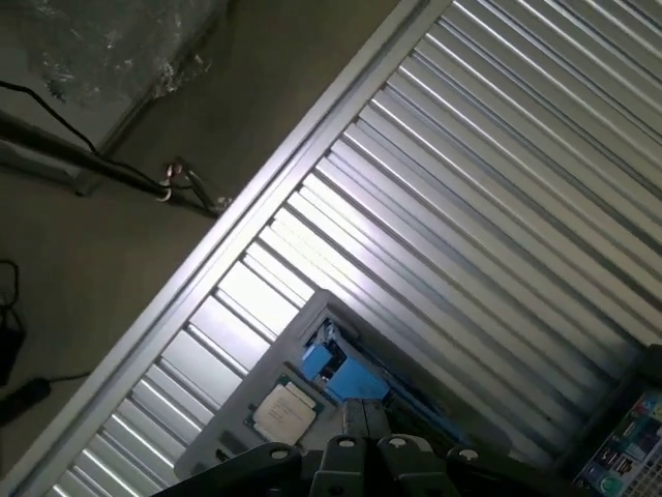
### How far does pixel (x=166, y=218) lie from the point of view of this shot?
1202 mm

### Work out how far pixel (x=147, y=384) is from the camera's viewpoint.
357 mm

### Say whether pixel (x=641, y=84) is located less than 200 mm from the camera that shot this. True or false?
False

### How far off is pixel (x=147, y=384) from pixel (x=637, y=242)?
450 mm

